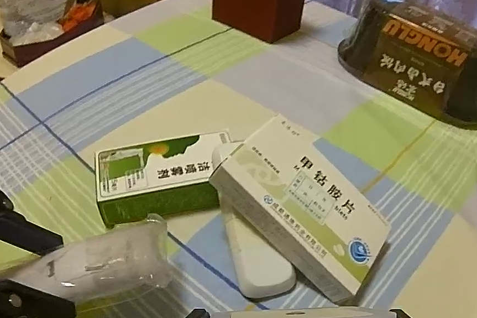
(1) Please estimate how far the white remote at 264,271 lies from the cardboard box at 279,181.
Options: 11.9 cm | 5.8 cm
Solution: 5.8 cm
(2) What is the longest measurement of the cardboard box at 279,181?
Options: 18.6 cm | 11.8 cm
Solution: 11.8 cm
